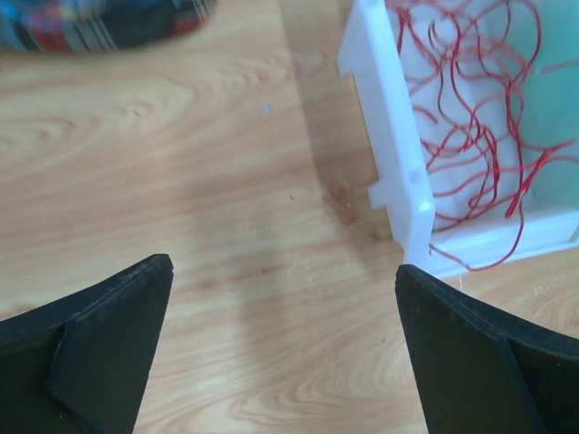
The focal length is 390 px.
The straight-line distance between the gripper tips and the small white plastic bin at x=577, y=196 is 18.5 centimeters.
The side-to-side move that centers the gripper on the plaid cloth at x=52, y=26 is 12.9 centimeters to the left.
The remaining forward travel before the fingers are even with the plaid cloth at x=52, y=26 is 13.3 centimeters.
